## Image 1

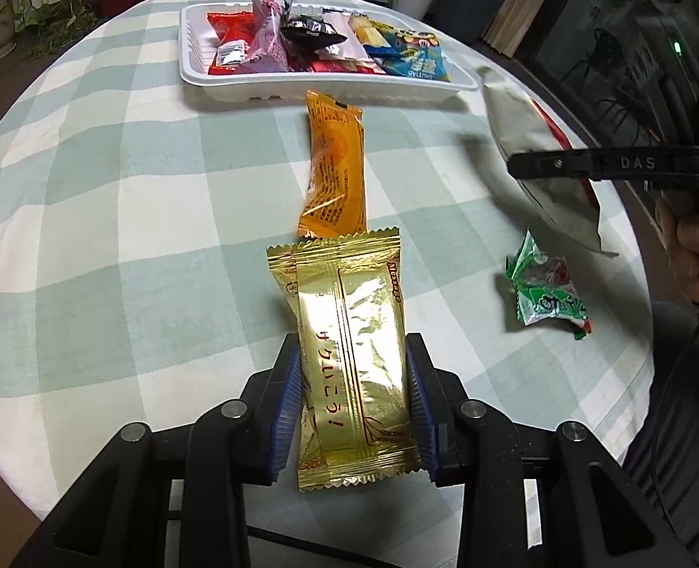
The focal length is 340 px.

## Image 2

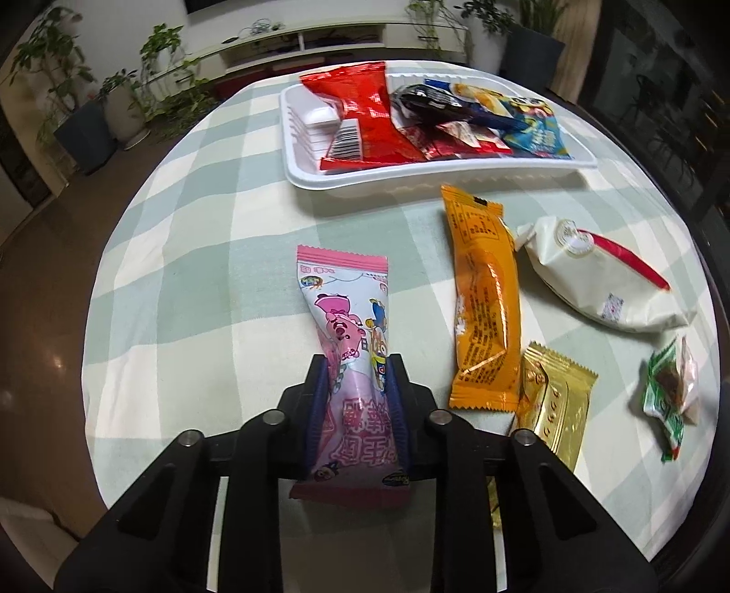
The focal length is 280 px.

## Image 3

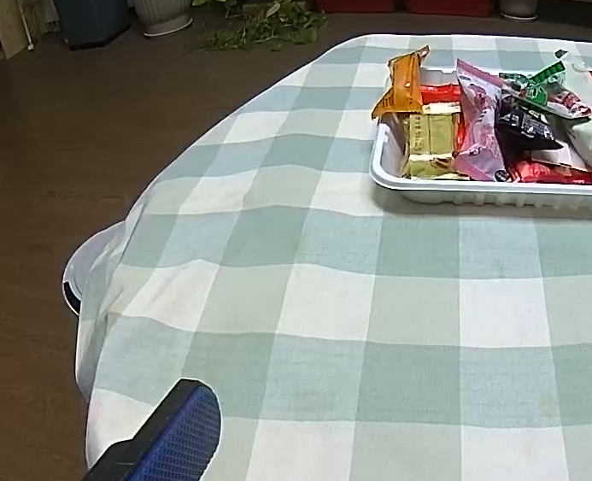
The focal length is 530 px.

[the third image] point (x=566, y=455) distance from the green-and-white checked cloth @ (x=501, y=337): 8.3 cm.
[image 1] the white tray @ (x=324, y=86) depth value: 23.3 cm.
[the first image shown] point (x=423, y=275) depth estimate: 18.9 cm.
